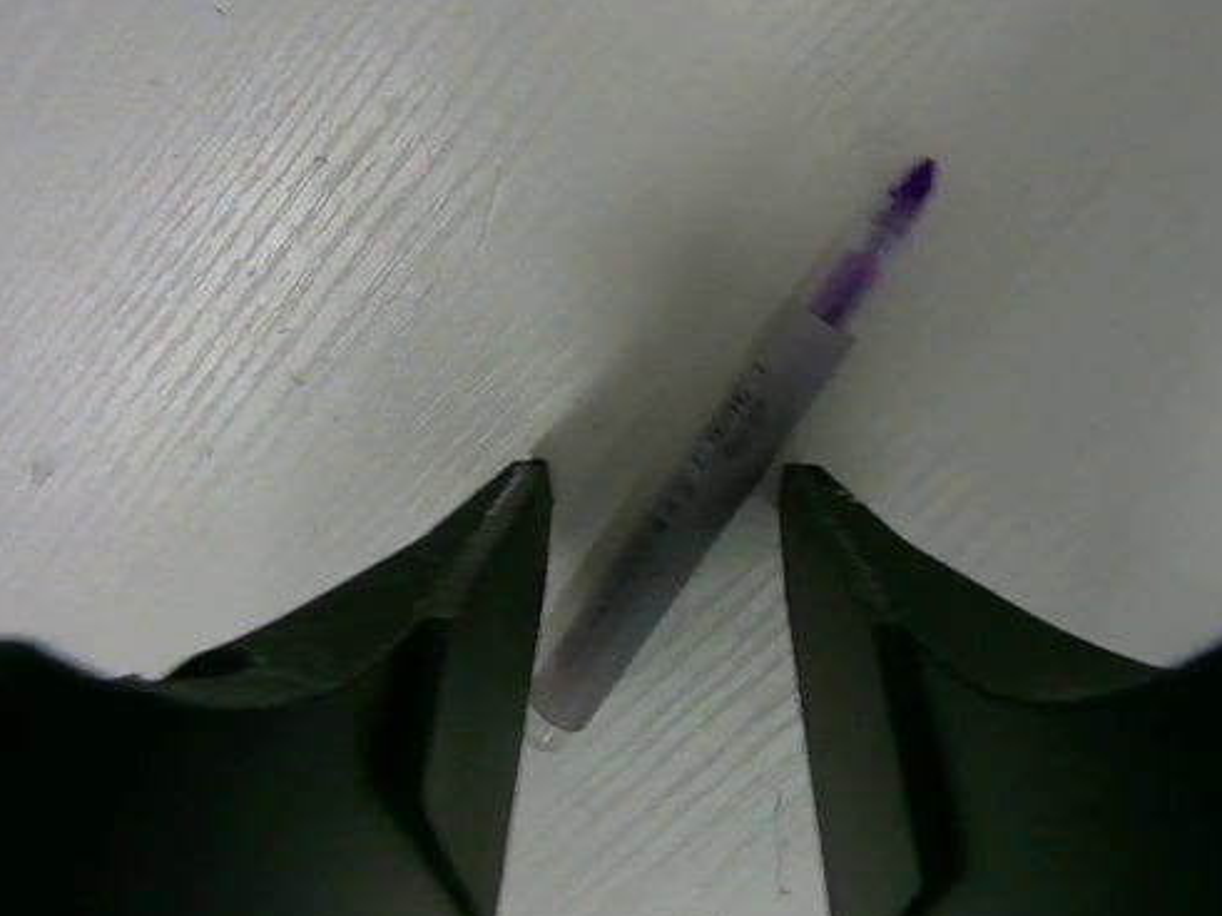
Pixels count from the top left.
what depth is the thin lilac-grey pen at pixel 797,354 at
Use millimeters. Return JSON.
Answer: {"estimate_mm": 146}
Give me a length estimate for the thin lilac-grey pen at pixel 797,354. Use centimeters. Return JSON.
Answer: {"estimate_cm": 11.2}
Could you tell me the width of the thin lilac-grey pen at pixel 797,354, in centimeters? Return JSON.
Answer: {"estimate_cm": 1.2}
